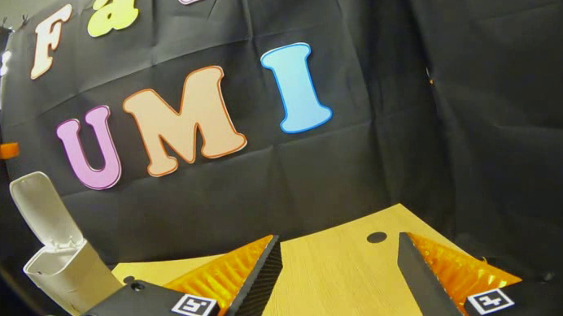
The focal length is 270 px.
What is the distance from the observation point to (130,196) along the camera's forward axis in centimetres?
79.6

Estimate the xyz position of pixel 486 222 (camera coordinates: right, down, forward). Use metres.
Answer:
(0.741, 0.289, 0.755)

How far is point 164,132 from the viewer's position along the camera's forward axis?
31.07 inches

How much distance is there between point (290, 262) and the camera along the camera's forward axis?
656 millimetres

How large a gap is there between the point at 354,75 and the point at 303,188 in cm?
44.3

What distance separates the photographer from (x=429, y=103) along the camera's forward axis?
84.9 centimetres

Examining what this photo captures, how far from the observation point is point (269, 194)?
821 millimetres

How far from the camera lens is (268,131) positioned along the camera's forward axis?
81.0 centimetres

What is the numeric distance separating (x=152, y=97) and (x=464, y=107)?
3.351 feet

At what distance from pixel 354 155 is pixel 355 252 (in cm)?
35.8

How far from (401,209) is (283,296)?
18.28 inches

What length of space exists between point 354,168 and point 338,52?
443 millimetres

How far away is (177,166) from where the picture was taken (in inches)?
31.49

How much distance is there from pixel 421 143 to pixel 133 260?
117.2cm

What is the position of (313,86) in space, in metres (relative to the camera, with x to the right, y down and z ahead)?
(0.097, -0.257, 0.812)

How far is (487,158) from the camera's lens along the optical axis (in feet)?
2.233

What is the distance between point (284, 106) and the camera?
2.657ft

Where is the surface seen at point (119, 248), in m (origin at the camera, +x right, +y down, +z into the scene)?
(-0.628, 0.385, 0.807)
